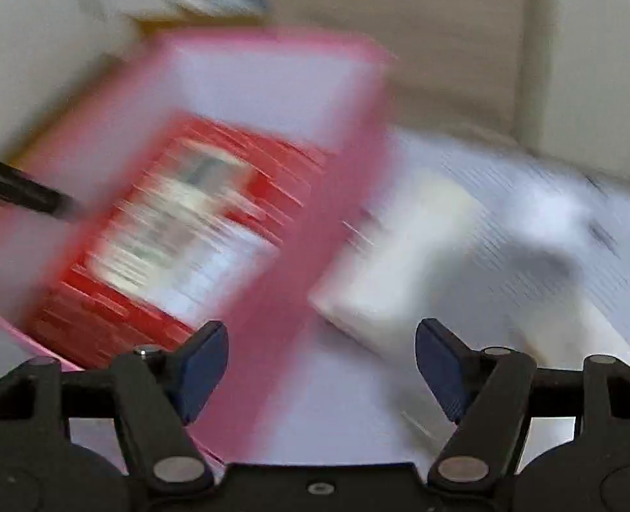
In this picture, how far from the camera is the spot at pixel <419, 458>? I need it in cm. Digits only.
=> 25.6
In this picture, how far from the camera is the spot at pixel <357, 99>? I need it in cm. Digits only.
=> 30.2
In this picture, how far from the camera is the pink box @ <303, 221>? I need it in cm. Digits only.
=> 27.1
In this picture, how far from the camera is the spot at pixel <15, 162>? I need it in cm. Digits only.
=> 122.1
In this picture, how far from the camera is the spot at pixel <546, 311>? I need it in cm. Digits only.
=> 28.0
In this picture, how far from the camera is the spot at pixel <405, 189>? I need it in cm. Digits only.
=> 38.7
